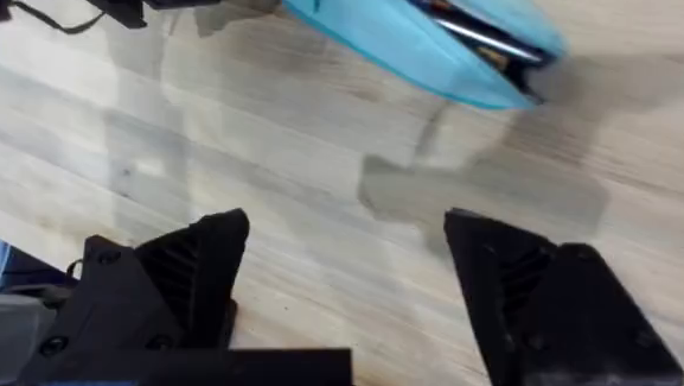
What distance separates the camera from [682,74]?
0.967ft

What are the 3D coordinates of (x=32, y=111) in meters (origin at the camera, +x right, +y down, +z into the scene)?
(-0.358, -0.095, 0.502)

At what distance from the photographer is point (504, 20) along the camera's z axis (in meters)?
0.247

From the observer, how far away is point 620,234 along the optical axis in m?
0.328

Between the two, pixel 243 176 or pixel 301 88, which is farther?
pixel 243 176

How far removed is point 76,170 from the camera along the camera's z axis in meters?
0.499

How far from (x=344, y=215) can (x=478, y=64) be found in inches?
7.28

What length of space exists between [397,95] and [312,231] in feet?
0.490

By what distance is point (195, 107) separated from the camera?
1.409ft

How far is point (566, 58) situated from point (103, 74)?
1.446 feet

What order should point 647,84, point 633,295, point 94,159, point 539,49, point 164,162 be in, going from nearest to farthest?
point 539,49 → point 647,84 → point 633,295 → point 164,162 → point 94,159

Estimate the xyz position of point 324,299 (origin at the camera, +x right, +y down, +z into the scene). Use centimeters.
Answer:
(-1.7, 10.5, 42.7)

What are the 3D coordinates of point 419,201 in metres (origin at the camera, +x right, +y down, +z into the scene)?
(0.067, 0.007, 0.375)

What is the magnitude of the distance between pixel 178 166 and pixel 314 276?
0.182 meters

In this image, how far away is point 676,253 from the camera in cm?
31.8

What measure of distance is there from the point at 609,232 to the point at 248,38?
34.3cm

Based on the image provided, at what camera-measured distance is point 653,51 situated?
29.8cm

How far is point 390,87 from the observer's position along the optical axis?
362 mm

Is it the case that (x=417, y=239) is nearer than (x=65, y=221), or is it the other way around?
(x=417, y=239)

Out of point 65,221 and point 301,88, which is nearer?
point 301,88

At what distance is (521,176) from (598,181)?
5.4 centimetres

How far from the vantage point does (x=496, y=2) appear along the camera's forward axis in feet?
0.818

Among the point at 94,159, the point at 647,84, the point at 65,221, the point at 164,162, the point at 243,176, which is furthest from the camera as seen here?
the point at 65,221
